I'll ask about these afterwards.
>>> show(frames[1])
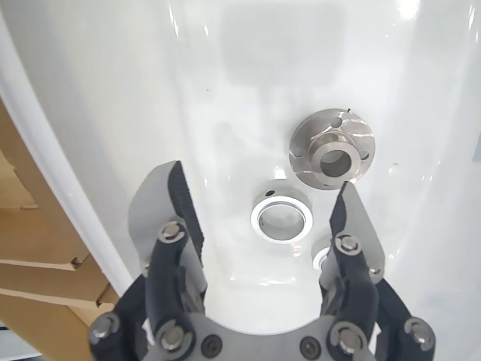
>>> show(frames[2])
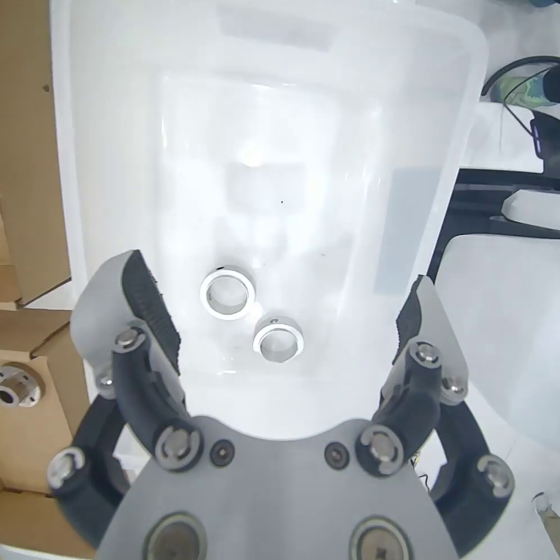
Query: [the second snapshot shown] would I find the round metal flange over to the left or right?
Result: left
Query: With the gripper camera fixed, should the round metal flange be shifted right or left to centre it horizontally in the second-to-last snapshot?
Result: left
